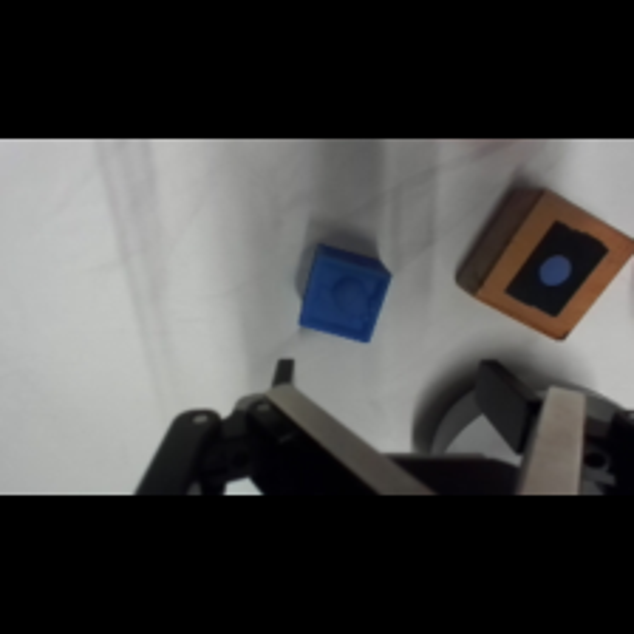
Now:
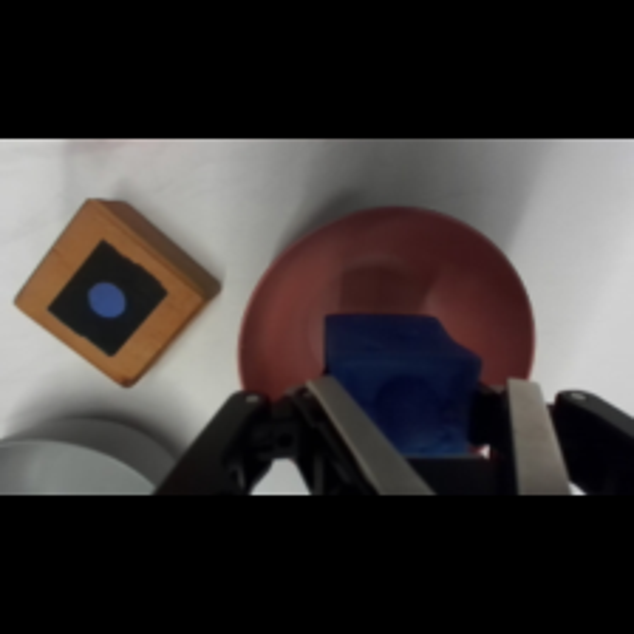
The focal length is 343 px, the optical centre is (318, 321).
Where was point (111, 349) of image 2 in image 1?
[555, 310]
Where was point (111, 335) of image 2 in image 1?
[556, 299]
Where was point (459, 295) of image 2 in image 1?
out of view
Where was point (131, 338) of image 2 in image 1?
[573, 297]
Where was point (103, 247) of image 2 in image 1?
[555, 227]
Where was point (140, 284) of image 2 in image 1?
[584, 249]
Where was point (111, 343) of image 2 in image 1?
[555, 306]
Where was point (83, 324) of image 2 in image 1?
[533, 295]
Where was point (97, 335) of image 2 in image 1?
[544, 302]
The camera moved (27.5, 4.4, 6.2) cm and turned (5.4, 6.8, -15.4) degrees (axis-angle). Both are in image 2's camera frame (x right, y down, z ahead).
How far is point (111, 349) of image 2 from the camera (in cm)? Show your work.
In image 1: (555, 310)
Lens distortion: small
Corrected for the turn = (555, 310) rotated by (-5.4, -6.8, 15.4) degrees = (492, 396)
Parallax in x = 492 - 111 = 381 px
Pixels from centre = 492 - 318 = 174 px
Depth = (focal length × move right - pixels from centre × move ahead) / parallax = (343 × 27.5 - 174 × 6.2) / 381 = (9432.5 - 1078.8) / 381 = 8353.7 / 381 = 21.9 cm
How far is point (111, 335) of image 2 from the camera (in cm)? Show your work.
In image 1: (556, 299)
Lens distortion: small
Corrected for the turn = (556, 299) rotated by (-5.4, -6.8, 15.4) degrees = (495, 386)
Parallax in x = 495 - 111 = 384 px
Pixels from centre = 495 - 318 = 177 px
Depth = (focal length × move right - pixels from centre × move ahead) / parallax = (343 × 27.5 - 177 × 6.2) / 384 = (9432.5 - 1097.4) / 384 = 8335.1 / 384 = 21.7 cm
